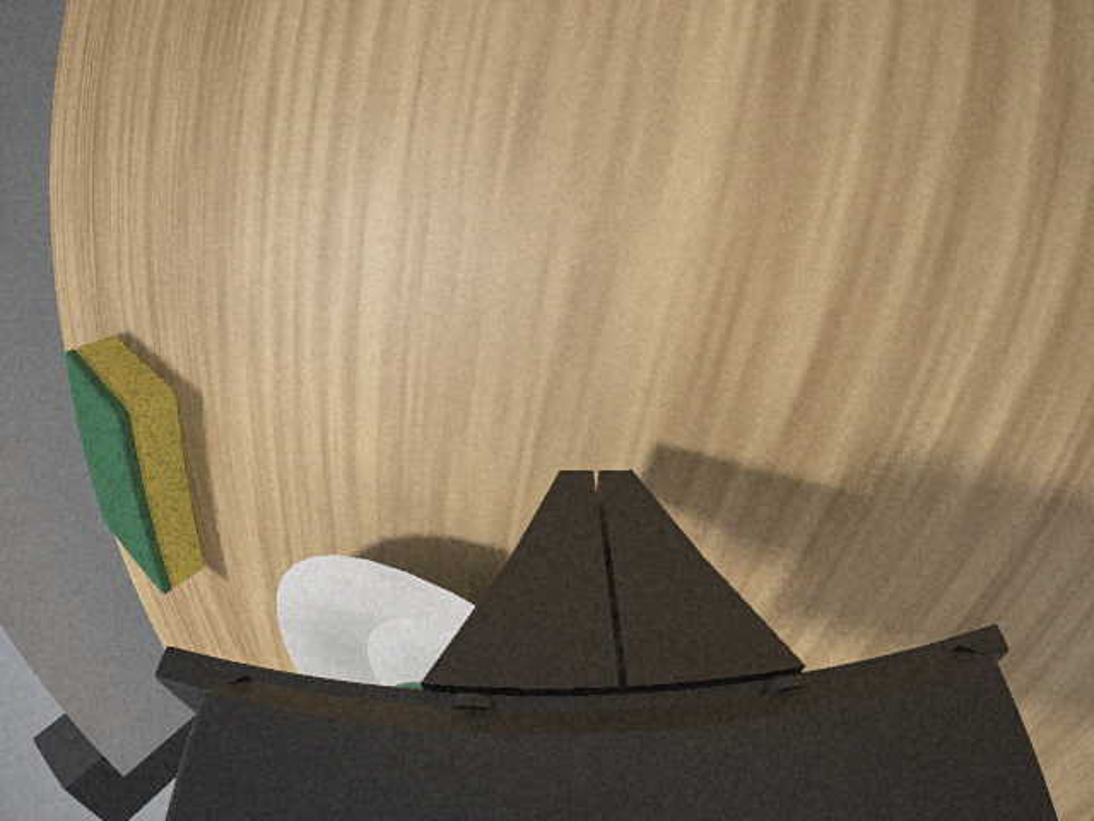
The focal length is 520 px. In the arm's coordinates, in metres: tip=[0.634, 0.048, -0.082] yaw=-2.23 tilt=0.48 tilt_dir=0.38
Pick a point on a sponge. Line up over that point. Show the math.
Sponge: pixel (135, 459)
Spot straight below the gripper: (611, 464)
Offset right in the picture ≈ -0.185 m
Offset up in the picture ≈ -0.032 m
Picture right, in the arm's axes = (cos(yaw), sin(yaw)) = (cos(-2.23), sin(-2.23)) = (-0.612, -0.790)
Picture up, in the arm's axes = (-sin(yaw), cos(yaw)) = (0.790, -0.612)
Move = offset right × picture right + offset up × picture up = -0.185 × (-0.612, -0.790) + (-0.032) × (0.790, -0.612) = (0.088, 0.166) m
New position = tip + move = (0.634, 0.048) + (0.088, 0.166) = (0.722, 0.214) m
Distance to move = √(0.088² + 0.166²) = 0.188 m
Lined up before moving (within 0.02 m)? 0.188 ≥ 0.02, so no
